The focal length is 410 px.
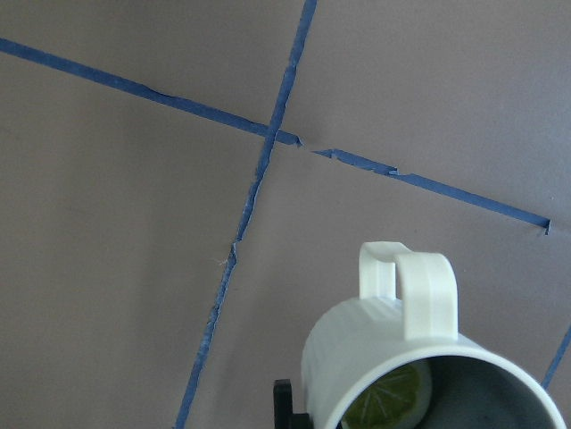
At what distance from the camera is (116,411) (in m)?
0.408

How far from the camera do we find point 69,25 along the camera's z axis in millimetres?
324

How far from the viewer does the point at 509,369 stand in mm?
159

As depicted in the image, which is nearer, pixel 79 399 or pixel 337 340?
pixel 337 340

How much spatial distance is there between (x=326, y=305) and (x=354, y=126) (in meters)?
0.176

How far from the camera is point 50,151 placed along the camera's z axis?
1.127 ft

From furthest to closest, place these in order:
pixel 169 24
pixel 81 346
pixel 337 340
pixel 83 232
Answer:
pixel 81 346 > pixel 83 232 > pixel 169 24 > pixel 337 340

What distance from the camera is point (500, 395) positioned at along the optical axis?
16.6 centimetres

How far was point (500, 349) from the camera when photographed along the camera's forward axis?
46.1 centimetres

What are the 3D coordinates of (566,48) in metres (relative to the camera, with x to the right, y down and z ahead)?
(0.265, -0.159, 0.389)

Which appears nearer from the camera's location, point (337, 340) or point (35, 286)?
point (337, 340)

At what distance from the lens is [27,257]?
0.361m

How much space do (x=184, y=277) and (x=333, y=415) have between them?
0.888ft

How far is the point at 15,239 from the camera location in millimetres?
356

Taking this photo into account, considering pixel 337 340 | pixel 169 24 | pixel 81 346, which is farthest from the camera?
pixel 81 346

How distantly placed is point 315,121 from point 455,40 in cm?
14.5

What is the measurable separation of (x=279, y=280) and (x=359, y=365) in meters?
0.258

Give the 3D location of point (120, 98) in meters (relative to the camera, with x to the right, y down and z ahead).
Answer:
(-0.136, -0.097, 0.342)

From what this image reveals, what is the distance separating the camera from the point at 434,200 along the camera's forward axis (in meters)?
0.406

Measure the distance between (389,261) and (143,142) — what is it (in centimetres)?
25.5

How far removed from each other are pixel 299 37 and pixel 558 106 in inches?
10.36

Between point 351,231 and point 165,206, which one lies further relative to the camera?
point 351,231

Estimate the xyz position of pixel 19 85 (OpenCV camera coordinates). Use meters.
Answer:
(-0.212, -0.104, 0.328)
